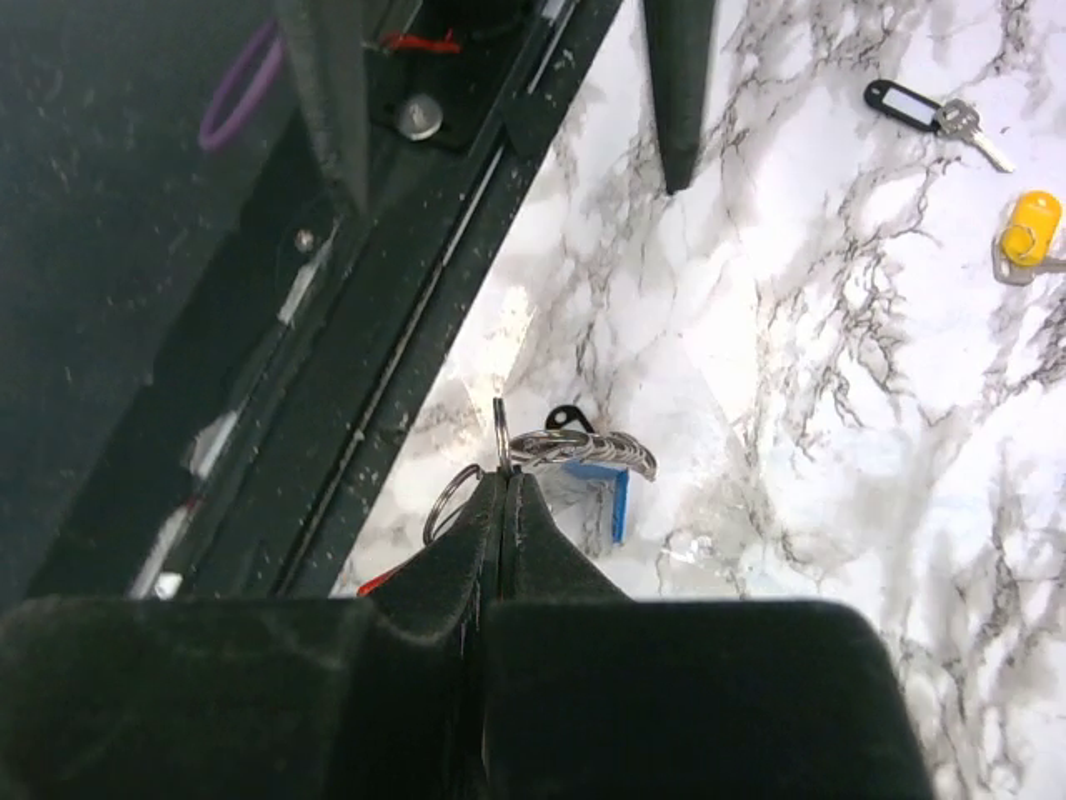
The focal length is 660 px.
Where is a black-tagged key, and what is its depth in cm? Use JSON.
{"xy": [890, 99], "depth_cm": 37.7}
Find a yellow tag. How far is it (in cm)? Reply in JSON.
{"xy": [1026, 237], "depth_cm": 34.9}
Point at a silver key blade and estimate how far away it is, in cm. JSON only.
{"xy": [978, 140], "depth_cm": 37.0}
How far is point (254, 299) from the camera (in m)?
0.377
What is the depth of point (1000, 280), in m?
0.351
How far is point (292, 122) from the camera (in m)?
0.402
